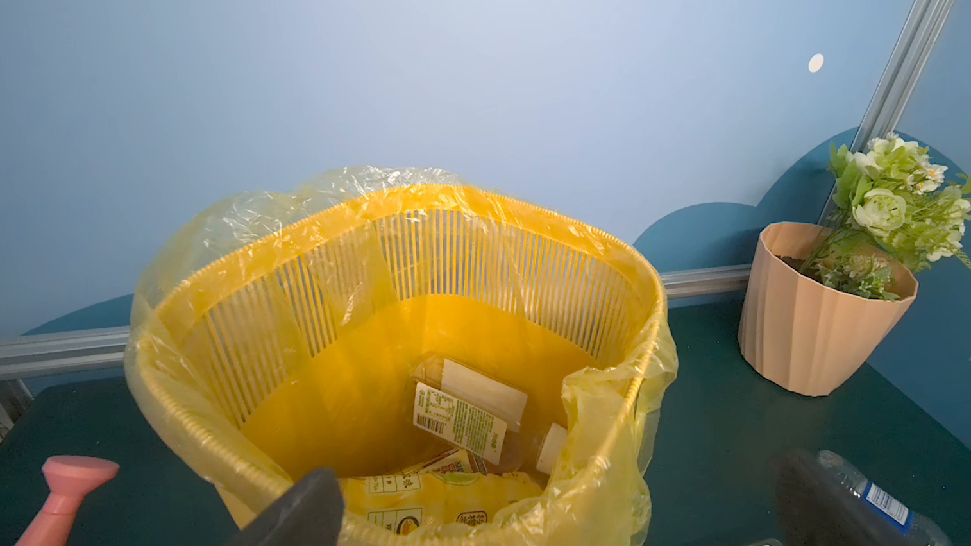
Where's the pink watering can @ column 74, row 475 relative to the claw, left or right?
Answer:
Left
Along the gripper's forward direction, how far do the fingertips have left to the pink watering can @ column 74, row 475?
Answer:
145 mm
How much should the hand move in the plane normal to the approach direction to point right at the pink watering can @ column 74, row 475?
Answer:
338 mm to the left / 194 mm down
